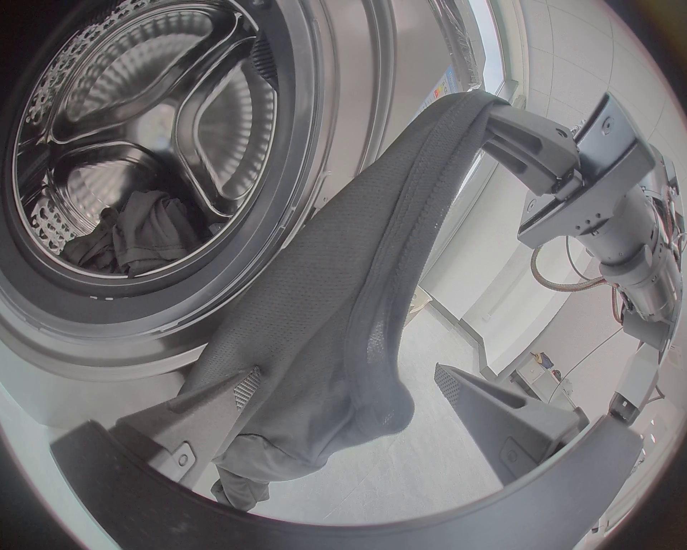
the surface at (403, 367) ↔ the cloth at (321, 307) distance (cm):
93.9
deeper object, the cloth at (321, 307) vs the surface at (297, 191):
surface at (297, 191)
direct distance the surface at (297, 191)–the surface at (408, 281) (cm):
12.3
farther target (the surface at (281, 131), the surface at (403, 367)):
surface at (403, 367)
Euclidean the surface at (320, 305)–the surface at (191, 256) (cm):
20.4
proximity winner the surface at (408, 281) vs the surface at (230, 288):
surface at (408, 281)
the surface at (191, 256) distance to camera (cm):
18.7
the surface at (320, 305) distance to camera (cm):
8.7
